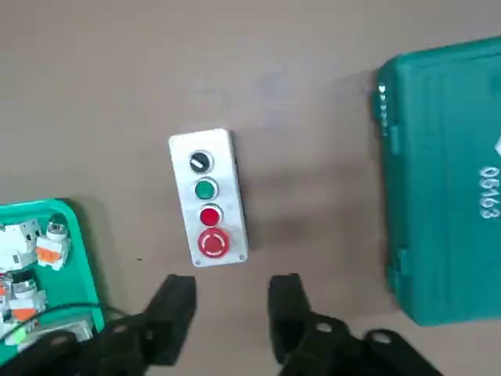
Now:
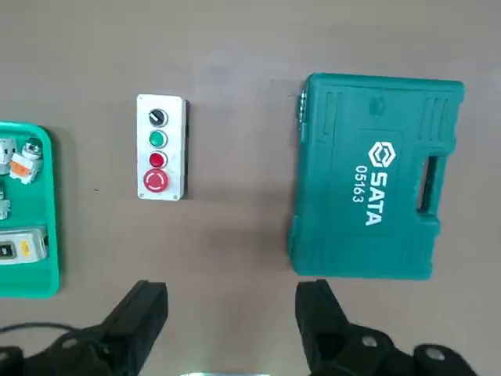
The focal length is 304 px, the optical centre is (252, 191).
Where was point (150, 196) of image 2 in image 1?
[210, 262]
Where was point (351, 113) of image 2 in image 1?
[462, 99]
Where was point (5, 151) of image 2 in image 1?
[28, 237]
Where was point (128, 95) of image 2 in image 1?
[155, 138]
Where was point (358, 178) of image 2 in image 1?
[486, 185]
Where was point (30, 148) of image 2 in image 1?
[54, 228]
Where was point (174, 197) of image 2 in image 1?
[241, 258]
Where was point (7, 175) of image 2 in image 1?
[35, 263]
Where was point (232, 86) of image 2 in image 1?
[282, 98]
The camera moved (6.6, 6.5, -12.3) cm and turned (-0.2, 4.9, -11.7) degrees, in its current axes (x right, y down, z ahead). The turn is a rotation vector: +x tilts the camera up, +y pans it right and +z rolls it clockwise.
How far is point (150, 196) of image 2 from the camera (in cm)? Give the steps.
Match in image 1: (210, 262)
Lens distortion: small
Without the rotation = (210, 262) rotated by (0.2, -4.9, 11.7) degrees = (170, 249)
Parallax in y = 249 - 196 = 53 px
Pixels from centre = 249 - 191 = 58 px
Depth = (focal length * move down - pixels from centre * move ahead) / parallax = (304 * 6.5 - 58 * (-12.3)) / 53 = (1976 - (-713.4)) / 53 = 2689.4 / 53 = 50.7 cm
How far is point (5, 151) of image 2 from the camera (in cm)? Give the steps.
Match in image 1: (28, 237)
Lens distortion: small
Without the rotation = (28, 237) rotated by (0.2, -4.9, 11.7) degrees = (-20, 187)
Parallax in y = 187 - 151 = 36 px
Pixels from centre = 187 - 191 = -4 px
Depth = (focal length * move down - pixels from centre * move ahead) / parallax = (304 * 6.5 - (-4) * (-12.3)) / 36 = (1976 - 49.2) / 36 = 1926.8 / 36 = 53.5 cm
